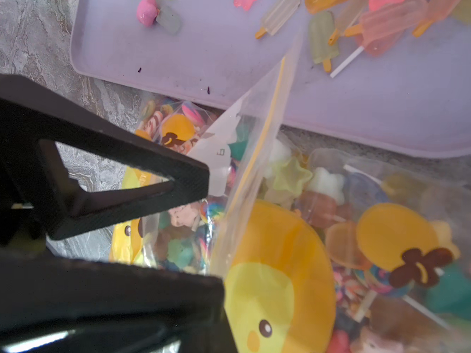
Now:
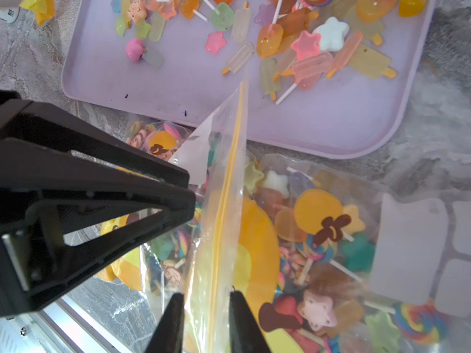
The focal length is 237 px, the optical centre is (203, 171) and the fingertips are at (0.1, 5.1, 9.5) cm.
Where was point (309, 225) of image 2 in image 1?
[380, 257]
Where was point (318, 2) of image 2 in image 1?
out of view
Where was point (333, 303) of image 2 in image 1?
[404, 352]
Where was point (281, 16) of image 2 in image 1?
out of view
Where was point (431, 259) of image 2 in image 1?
out of view
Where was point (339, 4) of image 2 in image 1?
out of view
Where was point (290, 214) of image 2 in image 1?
[349, 232]
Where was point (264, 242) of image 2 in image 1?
[313, 270]
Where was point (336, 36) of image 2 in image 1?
out of view
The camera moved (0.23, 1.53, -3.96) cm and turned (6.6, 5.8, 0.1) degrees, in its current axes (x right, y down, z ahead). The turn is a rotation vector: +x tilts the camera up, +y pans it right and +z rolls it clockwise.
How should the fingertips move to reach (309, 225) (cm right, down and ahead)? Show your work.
Match in image 1: (380, 257)
Lens distortion: small
Without the rotation = (380, 257) rotated by (-6.6, -5.8, -0.1) degrees = (353, 282)
Shift in y = 282 - 225 = 57 px
Pixels from centre = 282 - 171 = 111 px
Depth = (focal length * move down - pixels from centre * move ahead) / shift = (237 * 1.53 - 111 * (-3.96)) / 57 = (362.61 - (-439.56)) / 57 = 802.17 / 57 = 14.1 cm
Right of the camera: about 6.3 cm
Down from the camera: about 3.0 cm
Offset = (right, down, depth) - fingertips = (6.3, 3.0, 14.1) - (0.1, 5.1, 9.5) = (6.2, -2.1, 4.6) cm
If I closed now, would that point be between the fingertips? no
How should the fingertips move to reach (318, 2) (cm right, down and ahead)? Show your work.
Match in image 1: out of view, so can't triangulate
Estimated depth: about 17.5 cm
Right of the camera: about 8.5 cm
Down from the camera: about -11.6 cm
Offset = (right, down, depth) - fingertips = (8.5, -11.6, 17.5) - (0.1, 5.1, 9.5) = (8.4, -16.7, 8.0) cm
If I closed now, would that point be between the fingertips? no
